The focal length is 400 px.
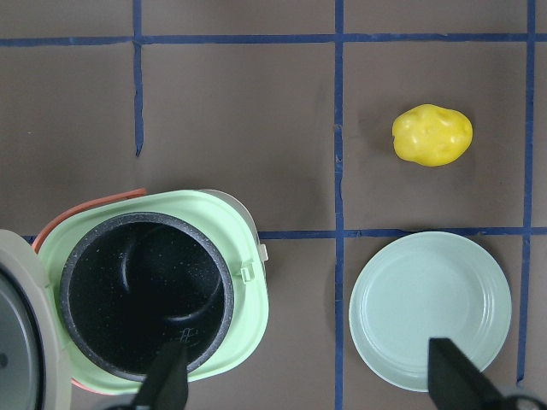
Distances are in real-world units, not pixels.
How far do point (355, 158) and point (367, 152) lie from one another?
16 mm

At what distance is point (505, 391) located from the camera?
0.509 m

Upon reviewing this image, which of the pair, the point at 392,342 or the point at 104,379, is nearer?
the point at 104,379

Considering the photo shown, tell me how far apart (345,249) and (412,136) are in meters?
0.159

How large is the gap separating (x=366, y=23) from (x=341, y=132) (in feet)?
0.445

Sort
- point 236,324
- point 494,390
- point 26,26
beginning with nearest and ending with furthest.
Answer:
point 494,390, point 236,324, point 26,26

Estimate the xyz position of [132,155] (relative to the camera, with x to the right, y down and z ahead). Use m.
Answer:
(-0.179, -0.057, 0.486)

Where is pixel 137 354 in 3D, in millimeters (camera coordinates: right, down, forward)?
(-124, 134, 345)

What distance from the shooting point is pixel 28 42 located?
0.476 meters

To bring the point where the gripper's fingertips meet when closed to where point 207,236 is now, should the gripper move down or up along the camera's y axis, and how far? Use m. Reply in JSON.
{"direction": "up", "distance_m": 0.033}

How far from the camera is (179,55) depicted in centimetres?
48.0

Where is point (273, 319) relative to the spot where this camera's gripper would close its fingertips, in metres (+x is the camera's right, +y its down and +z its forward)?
(-0.017, 0.088, 0.342)

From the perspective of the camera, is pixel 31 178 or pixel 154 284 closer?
pixel 154 284

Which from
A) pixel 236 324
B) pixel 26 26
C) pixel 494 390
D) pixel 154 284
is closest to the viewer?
pixel 494 390

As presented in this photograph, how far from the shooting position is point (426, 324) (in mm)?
496

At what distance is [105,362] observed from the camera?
316mm

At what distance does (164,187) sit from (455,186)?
1.190ft

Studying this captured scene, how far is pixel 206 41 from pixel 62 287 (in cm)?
32.4

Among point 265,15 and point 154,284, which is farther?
point 265,15

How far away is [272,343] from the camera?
503 mm

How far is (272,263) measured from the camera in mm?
497

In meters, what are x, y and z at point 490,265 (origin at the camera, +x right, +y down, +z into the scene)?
(0.259, 0.077, 0.483)

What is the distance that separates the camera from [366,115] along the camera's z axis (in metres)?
0.487

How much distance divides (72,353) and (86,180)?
23.4 cm

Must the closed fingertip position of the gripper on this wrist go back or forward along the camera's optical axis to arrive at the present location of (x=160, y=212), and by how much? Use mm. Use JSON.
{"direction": "forward", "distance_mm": 154}

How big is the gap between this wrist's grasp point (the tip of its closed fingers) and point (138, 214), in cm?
19.6

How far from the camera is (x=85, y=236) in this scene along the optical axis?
1.017 ft
